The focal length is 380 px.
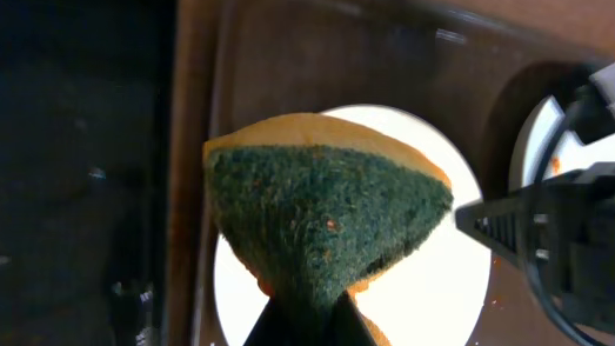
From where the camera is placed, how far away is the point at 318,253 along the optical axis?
0.07m

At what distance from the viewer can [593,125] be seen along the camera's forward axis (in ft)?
0.63

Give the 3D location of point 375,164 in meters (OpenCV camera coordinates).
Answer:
(0.014, -0.002, 0.080)

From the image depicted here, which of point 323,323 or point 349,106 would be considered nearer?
point 323,323

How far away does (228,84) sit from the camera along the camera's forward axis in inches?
8.75

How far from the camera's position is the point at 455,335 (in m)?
0.27

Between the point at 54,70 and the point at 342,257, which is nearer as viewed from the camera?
the point at 342,257

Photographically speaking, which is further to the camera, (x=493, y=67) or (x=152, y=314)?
(x=493, y=67)

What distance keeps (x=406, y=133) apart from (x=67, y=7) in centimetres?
20.5

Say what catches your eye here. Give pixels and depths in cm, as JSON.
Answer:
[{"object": "plate", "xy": [430, 297], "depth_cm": 27.2}, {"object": "yellow-green sponge", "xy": [325, 206], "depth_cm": 7.6}]

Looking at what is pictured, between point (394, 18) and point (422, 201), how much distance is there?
217 mm

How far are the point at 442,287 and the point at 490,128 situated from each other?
0.420ft

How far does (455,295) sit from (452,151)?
0.346ft

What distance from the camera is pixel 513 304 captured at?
0.987ft

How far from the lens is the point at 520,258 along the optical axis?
0.23 m

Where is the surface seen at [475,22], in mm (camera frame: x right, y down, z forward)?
(131, -117, 291)

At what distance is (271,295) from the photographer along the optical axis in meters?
0.08

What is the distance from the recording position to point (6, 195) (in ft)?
0.61
